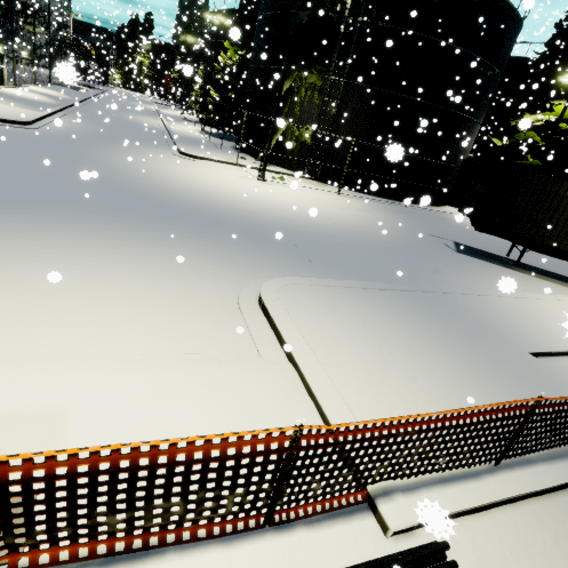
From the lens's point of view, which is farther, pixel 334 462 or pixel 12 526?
pixel 334 462

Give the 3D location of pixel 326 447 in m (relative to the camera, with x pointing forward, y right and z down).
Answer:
(3.12, 0.36, 1.37)

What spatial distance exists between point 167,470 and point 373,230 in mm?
14203

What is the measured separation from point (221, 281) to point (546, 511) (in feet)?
20.5

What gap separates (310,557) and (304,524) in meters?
0.28

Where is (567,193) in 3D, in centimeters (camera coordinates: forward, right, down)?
(1357, 1058, -339)

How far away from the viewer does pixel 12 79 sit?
29563 mm

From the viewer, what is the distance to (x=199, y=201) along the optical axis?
43.2ft

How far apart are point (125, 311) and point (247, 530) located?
3992 millimetres

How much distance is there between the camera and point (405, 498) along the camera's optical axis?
3812mm

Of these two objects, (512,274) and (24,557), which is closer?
(24,557)

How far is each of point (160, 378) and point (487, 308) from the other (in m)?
8.38

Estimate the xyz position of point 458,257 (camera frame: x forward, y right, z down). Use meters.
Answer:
(14.77, 7.07, -1.08)

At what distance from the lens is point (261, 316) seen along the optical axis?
6.81 meters

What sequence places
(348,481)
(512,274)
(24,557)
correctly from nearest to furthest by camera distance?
(24,557) → (348,481) → (512,274)

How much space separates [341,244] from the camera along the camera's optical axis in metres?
12.6

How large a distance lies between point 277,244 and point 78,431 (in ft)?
26.0

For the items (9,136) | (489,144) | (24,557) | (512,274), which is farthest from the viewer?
(489,144)

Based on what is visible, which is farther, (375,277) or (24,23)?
(24,23)

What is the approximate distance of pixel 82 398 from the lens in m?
4.17

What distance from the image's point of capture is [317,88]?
22.0m

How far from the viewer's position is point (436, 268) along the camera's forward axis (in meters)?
12.7

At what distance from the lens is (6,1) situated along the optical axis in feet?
96.5
